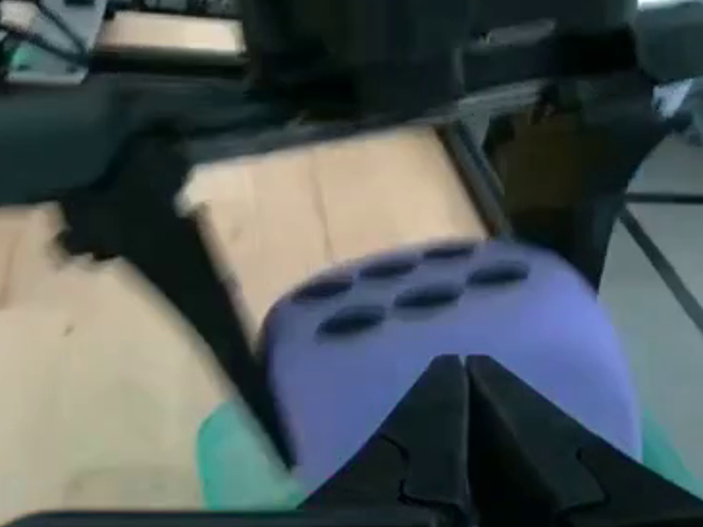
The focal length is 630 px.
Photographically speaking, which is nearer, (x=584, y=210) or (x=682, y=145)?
(x=584, y=210)

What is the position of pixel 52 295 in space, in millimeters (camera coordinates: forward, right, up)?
(354, -163, -18)

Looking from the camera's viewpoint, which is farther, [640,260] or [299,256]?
[640,260]

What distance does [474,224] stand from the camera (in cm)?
46.1

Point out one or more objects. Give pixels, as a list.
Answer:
- held purple die (436, 341)

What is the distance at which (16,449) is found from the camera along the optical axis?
282 millimetres

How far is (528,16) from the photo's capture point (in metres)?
0.098

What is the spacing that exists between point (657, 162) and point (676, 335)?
3.549 ft

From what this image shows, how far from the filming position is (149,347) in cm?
33.5

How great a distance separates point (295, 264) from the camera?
401mm

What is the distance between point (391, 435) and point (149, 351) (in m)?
0.283

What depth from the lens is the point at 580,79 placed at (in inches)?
6.28

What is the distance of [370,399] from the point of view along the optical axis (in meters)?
0.139

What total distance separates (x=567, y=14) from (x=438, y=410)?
6.6 centimetres

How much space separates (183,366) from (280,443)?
0.604ft

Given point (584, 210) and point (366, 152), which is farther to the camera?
point (366, 152)

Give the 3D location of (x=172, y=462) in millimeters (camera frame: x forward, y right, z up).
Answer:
(285, -80, -90)

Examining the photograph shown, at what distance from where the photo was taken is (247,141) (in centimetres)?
14.8
